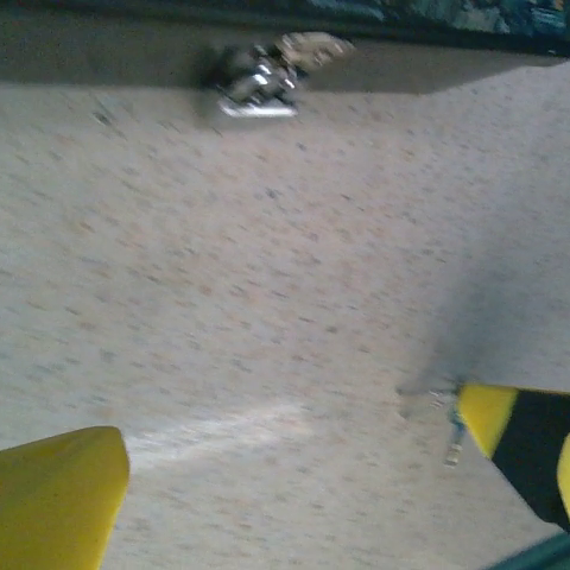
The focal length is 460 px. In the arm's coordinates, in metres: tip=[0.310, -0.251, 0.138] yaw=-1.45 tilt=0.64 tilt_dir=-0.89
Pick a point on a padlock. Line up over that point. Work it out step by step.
Padlock: at (267, 77)
Going straight down, the gripper lands at: (188, 326)
Offset right in the image ≈ 0.015 m
Offset up in the image ≈ 0.092 m
Image right, in the arm's axes = (cos(yaw), sin(yaw)) = (cos(-1.45), sin(-1.45)) = (0.121, -0.993)
Image up, in the arm's axes = (-sin(yaw), cos(yaw)) = (0.993, 0.121)
Move = offset right × image right + offset up × image up = 0.015 × (0.121, -0.993) + 0.092 × (0.993, 0.121) = (0.093, -0.004) m
Target = tip + move = (0.310, -0.251) + (0.093, -0.004) = (0.403, -0.255) m
Distance to move = √(0.093² + (-0.004)²) = 0.093 m
Lined up before the move (within 0.02 m)? 0.093 ≥ 0.02, so no
